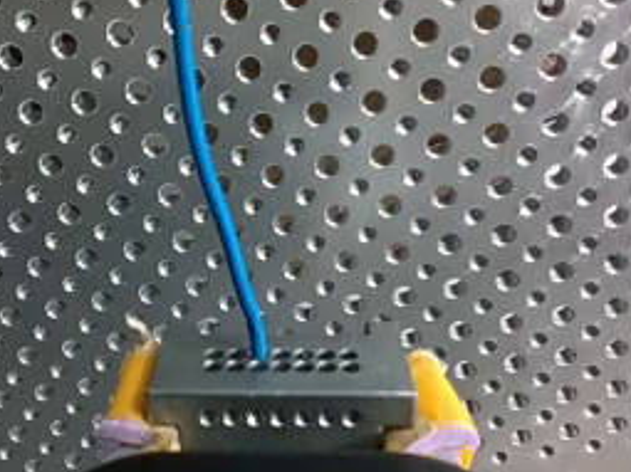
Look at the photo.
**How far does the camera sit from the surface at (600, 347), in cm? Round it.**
31

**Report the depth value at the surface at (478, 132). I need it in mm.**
269

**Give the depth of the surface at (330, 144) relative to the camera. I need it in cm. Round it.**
27

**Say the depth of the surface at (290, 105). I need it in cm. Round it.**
26

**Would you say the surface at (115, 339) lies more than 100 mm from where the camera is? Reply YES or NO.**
YES

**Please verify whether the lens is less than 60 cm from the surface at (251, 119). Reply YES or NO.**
YES

